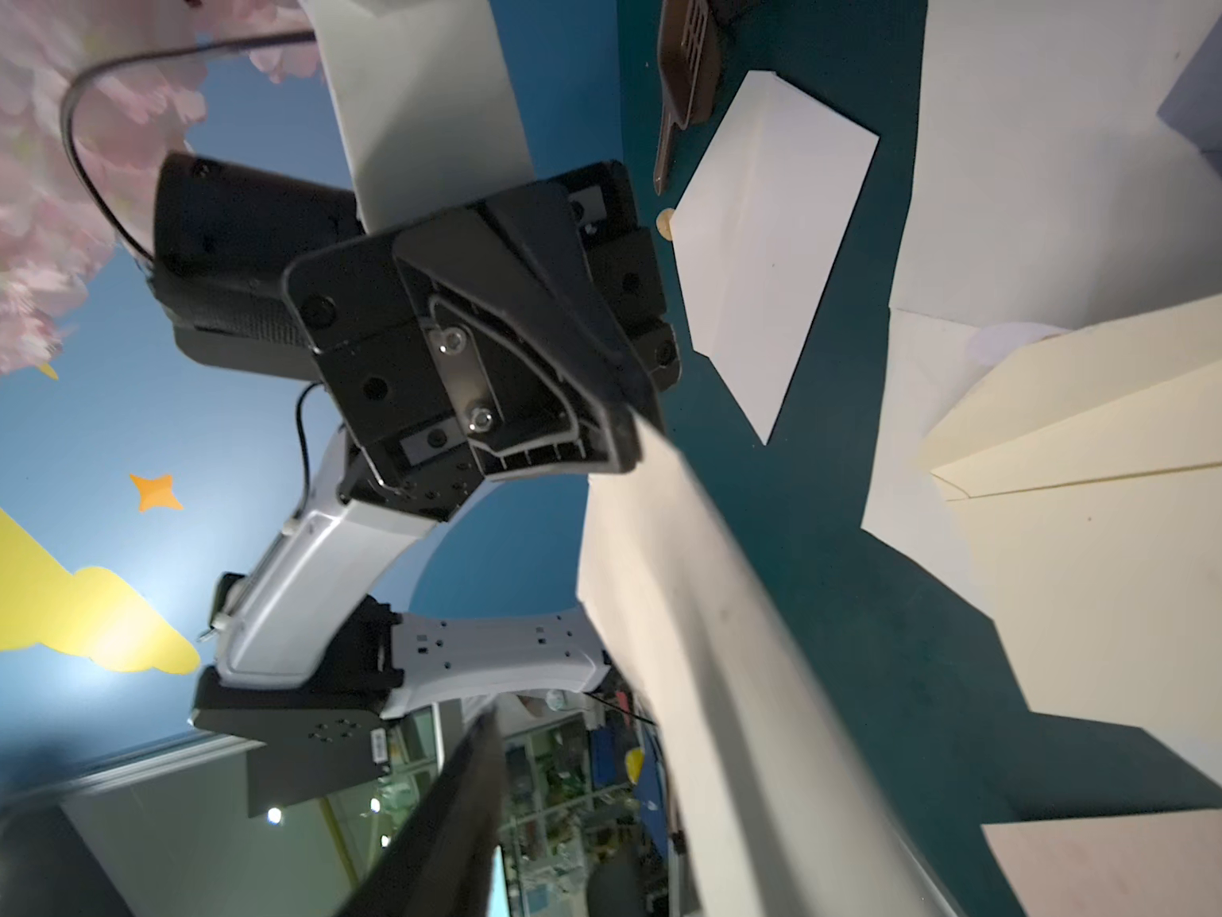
* **the paper located at (769, 200) camera distance:** 0.369 m.
* **physical length of the paper located at (769, 200):** 0.207 m.
* **the envelope located at (1150, 465) camera depth:** 0.186 m.
